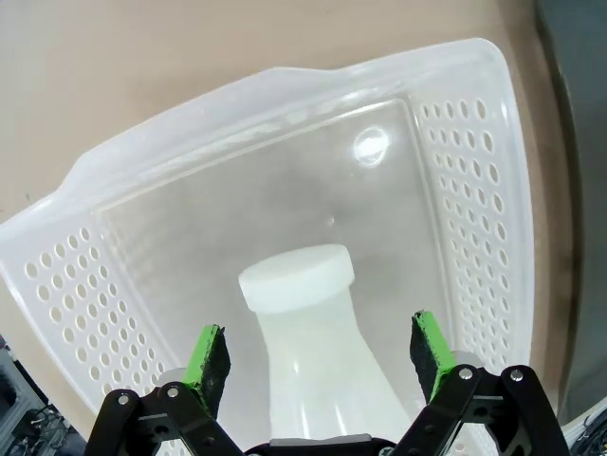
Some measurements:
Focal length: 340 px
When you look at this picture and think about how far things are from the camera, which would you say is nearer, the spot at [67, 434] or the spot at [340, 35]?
The spot at [340, 35] is closest.
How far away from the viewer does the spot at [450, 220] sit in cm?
Estimated at 16.9 centimetres.
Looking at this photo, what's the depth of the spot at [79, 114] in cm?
It's 15.8 centimetres away.
